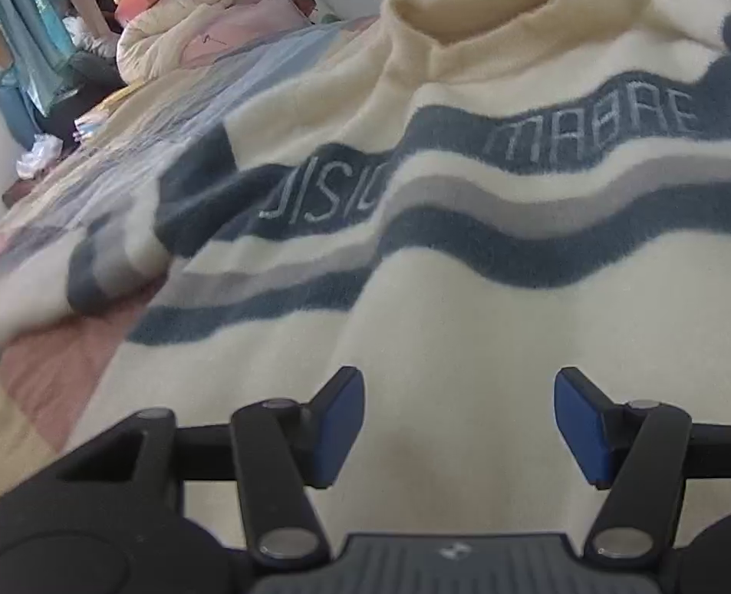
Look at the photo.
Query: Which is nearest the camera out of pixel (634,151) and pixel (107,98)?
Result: Pixel (634,151)
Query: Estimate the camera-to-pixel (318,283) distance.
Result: 292 mm
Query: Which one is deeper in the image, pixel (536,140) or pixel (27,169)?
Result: Pixel (27,169)
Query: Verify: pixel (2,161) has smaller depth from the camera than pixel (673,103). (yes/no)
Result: No
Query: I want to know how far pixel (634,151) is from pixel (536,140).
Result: 72 mm
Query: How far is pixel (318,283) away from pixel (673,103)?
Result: 208 mm
